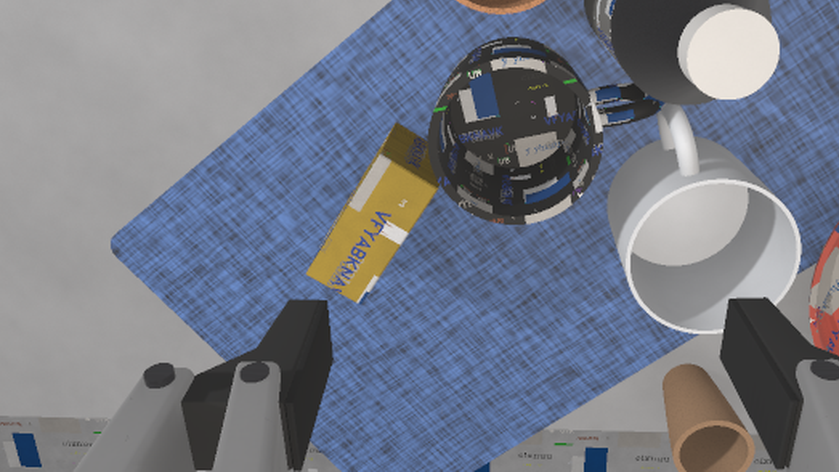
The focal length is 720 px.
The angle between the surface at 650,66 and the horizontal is 63°.
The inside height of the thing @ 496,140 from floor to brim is 68 millimeters.
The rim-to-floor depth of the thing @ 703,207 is 73 millimeters.
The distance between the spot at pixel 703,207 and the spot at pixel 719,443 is 149 millimeters.
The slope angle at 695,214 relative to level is 0°.
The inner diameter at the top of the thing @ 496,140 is 76 millimeters.
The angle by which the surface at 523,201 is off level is 89°.
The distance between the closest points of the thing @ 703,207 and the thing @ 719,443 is 65 millimeters.
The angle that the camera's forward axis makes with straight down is 26°.
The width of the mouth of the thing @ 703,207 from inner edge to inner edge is 84 millimeters.
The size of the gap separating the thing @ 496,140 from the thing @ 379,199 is 6 millimeters.
